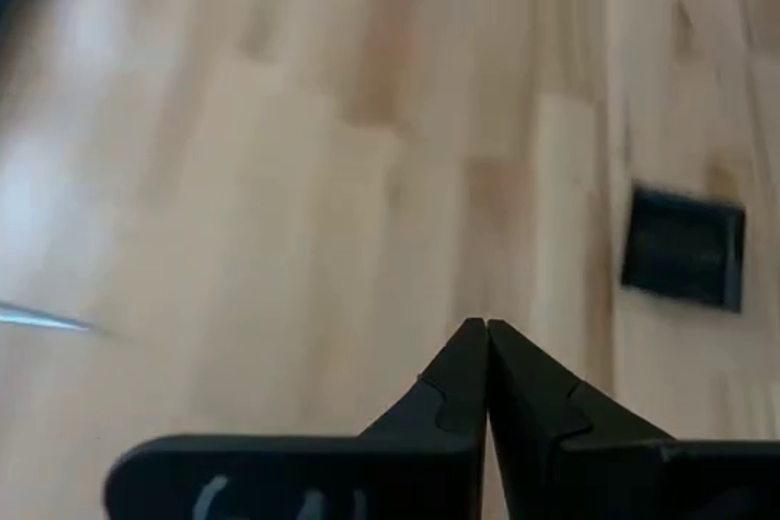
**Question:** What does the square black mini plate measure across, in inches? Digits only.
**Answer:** 2.4

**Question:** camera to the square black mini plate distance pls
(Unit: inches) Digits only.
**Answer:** 10.0

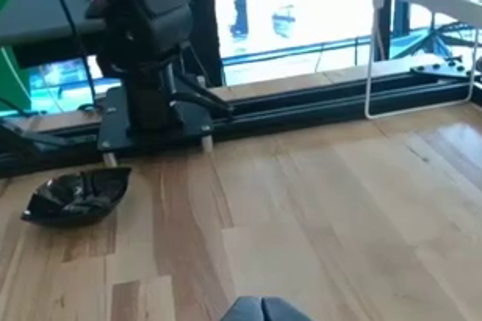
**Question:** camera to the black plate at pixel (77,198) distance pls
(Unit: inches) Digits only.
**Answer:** 18.0

